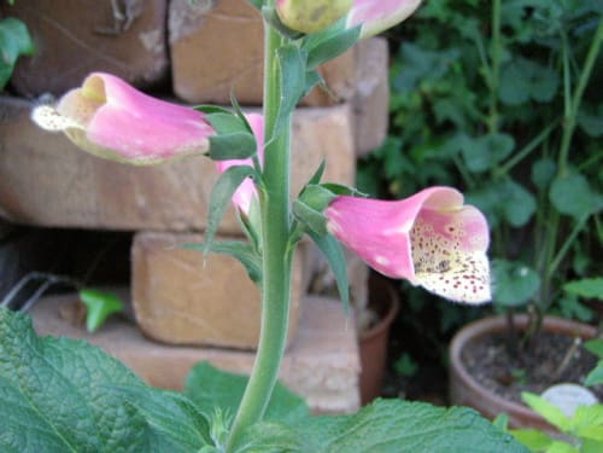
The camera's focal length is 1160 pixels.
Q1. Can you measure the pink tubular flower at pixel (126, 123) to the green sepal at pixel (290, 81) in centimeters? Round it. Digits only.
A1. 5

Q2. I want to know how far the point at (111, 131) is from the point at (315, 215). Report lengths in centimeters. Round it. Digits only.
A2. 6

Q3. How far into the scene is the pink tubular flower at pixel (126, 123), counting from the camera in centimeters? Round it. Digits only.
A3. 33

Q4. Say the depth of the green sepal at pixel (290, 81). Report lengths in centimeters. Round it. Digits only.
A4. 32

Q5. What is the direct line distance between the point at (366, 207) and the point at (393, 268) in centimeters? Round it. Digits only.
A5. 2

